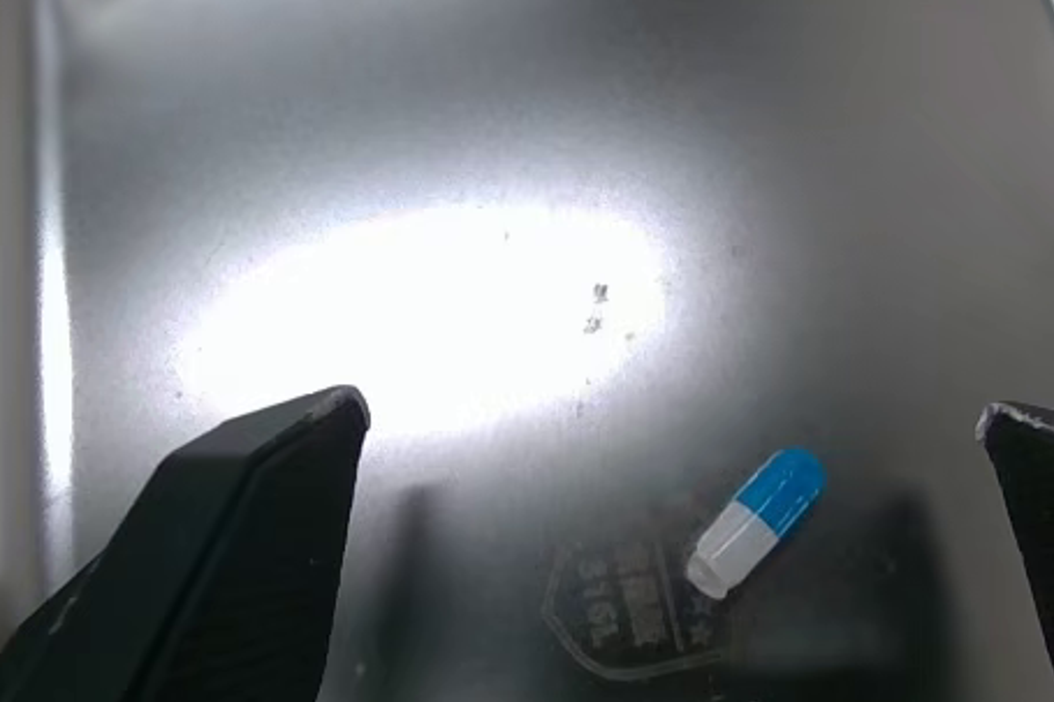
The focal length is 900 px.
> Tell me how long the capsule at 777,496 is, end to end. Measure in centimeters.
Along its longest axis, the capsule at 777,496 measures 2.2 centimeters.
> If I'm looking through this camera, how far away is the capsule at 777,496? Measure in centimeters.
The capsule at 777,496 appears at a camera distance of 11.3 centimeters.
